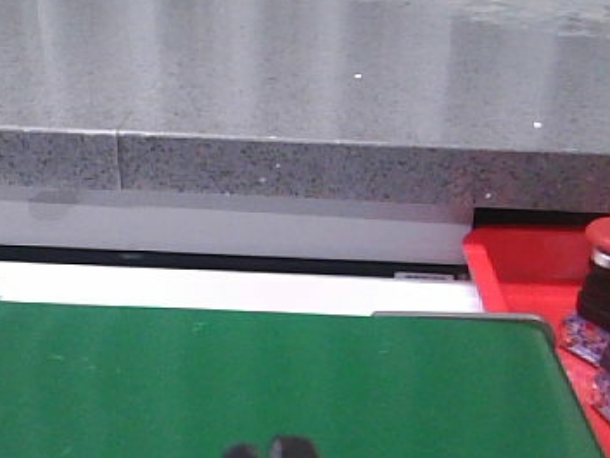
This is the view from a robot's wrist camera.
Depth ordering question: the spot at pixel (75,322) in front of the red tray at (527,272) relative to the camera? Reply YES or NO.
YES
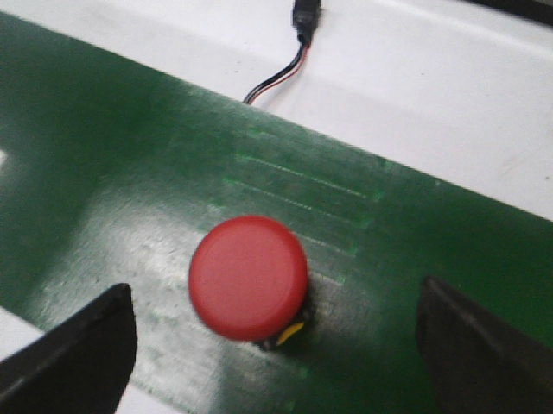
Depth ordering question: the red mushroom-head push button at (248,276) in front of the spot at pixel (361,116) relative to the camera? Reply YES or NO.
YES
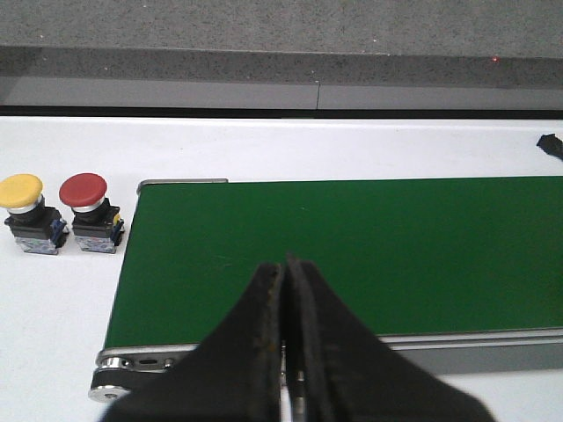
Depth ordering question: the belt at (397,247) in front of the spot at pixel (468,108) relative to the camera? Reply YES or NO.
YES
